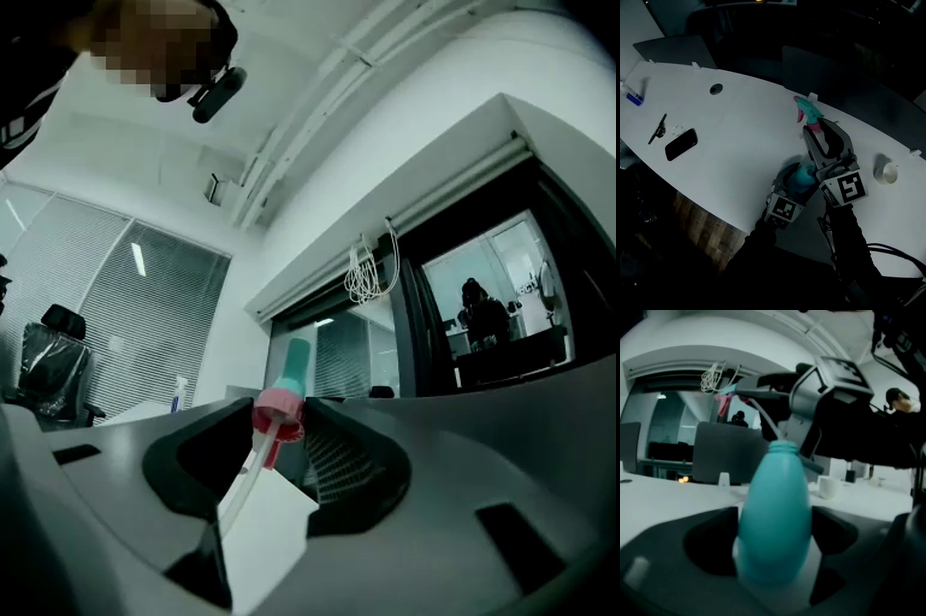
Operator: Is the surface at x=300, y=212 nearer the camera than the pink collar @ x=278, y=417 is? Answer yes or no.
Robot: no
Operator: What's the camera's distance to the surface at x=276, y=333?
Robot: 183 centimeters
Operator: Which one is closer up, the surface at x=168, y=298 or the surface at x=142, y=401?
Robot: the surface at x=142, y=401
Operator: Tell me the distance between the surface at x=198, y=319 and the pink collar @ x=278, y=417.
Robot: 164 centimeters
